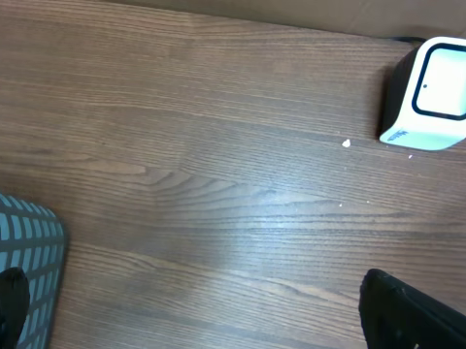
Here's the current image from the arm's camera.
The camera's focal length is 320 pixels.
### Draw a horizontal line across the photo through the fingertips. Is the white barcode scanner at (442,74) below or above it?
The white barcode scanner at (442,74) appears above the fingertips in the photo.

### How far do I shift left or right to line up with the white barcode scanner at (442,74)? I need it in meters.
Maybe 0.304m to the right.

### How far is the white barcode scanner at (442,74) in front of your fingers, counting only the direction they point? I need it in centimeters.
Estimated 32.2cm.

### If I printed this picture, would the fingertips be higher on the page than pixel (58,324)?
Yes.

